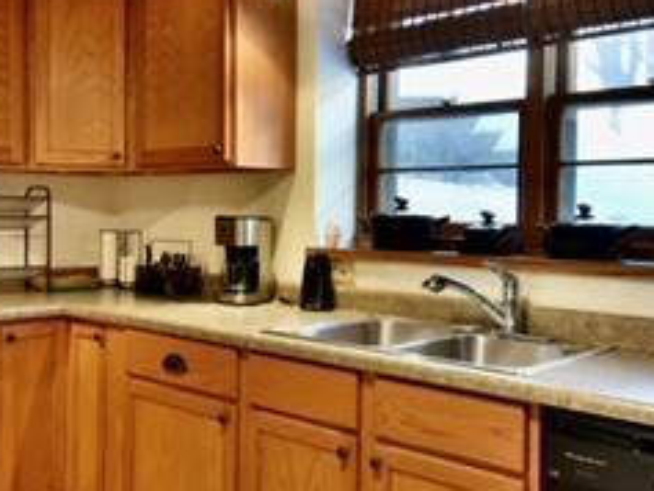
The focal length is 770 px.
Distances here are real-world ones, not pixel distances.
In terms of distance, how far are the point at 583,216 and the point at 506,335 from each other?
1.48ft

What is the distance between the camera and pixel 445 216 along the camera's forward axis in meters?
2.79

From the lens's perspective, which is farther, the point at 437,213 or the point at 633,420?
the point at 437,213

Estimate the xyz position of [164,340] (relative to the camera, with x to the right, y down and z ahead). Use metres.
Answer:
(-0.53, 0.31, 2.52)

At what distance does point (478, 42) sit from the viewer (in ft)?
8.64

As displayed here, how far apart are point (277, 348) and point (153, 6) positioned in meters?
1.67

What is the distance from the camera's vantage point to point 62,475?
2.89 meters

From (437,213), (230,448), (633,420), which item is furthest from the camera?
(437,213)

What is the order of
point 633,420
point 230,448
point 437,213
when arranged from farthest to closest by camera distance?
point 437,213 > point 230,448 > point 633,420

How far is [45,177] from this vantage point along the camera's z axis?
11.5 feet

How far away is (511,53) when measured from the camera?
265 centimetres

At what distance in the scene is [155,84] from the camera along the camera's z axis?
122 inches

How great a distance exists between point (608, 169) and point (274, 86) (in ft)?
4.13

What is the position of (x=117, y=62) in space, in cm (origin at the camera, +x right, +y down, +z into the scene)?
(-88, -77, 322)

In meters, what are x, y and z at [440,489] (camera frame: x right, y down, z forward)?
(0.26, 0.57, 1.84)

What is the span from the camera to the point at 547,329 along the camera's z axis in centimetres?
231

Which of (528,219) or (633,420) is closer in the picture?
(633,420)

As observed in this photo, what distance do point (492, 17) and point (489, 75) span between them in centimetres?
21

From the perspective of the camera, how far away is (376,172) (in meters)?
3.07

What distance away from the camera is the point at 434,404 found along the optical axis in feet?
6.05

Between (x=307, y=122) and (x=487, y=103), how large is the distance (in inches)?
27.4

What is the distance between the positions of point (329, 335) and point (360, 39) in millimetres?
1217
